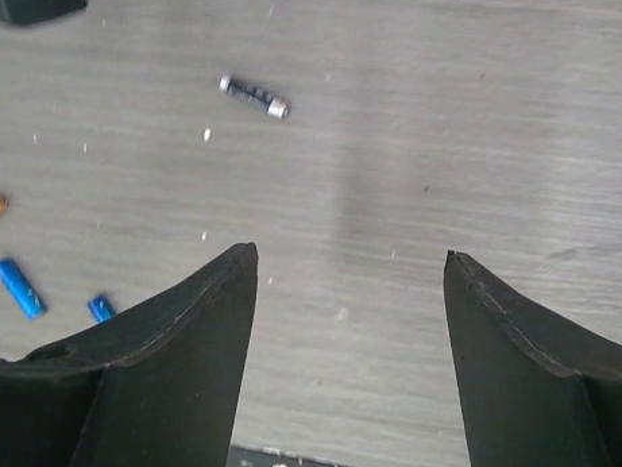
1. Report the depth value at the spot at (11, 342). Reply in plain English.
The range from the camera to the spot at (11, 342) is 36.5cm.
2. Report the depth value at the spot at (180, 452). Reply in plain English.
The range from the camera to the spot at (180, 452) is 9.4cm.
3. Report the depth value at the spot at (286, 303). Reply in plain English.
The range from the camera to the spot at (286, 303) is 32.7cm.
